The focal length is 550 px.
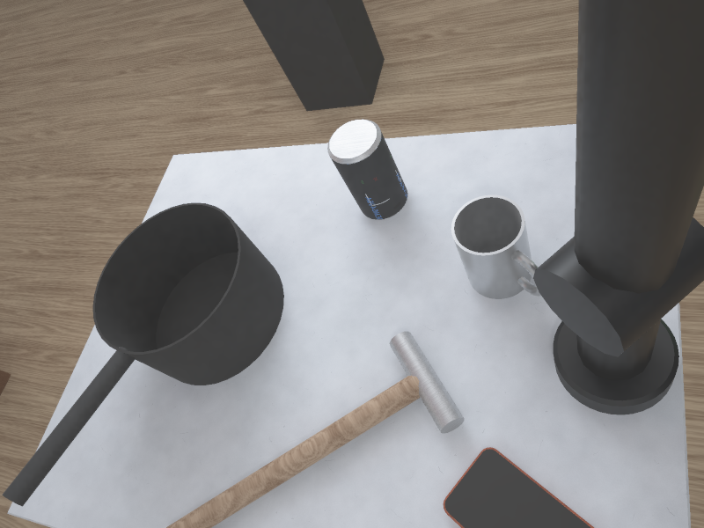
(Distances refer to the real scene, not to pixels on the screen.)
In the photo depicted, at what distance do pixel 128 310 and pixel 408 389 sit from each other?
1.254 ft

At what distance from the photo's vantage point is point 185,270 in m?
0.774

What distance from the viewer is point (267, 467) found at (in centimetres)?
56.9

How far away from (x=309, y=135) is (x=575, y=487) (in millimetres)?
1825

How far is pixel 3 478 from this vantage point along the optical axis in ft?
5.952

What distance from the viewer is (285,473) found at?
0.562 m

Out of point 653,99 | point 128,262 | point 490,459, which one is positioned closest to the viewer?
point 653,99

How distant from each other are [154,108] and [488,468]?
254.8 cm

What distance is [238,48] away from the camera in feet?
8.603

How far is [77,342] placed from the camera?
201.1 centimetres

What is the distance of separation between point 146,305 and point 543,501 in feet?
1.756

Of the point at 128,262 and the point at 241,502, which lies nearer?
the point at 241,502

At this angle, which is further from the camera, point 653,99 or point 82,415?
point 82,415

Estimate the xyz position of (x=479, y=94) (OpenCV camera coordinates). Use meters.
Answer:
(0.448, -0.596, 1.924)

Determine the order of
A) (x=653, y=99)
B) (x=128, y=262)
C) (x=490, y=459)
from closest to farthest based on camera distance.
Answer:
(x=653, y=99) < (x=490, y=459) < (x=128, y=262)

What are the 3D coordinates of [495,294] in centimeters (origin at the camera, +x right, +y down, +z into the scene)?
(15.4, 3.3, 58.9)

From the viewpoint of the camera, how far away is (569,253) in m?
0.367

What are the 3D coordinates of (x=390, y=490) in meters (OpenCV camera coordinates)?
(0.038, 0.223, 0.537)

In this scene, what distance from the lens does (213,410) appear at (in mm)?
655

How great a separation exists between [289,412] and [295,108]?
1.822 meters

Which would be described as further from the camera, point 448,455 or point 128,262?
point 128,262

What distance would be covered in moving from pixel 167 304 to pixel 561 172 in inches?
21.46

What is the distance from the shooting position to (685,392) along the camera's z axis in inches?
48.90
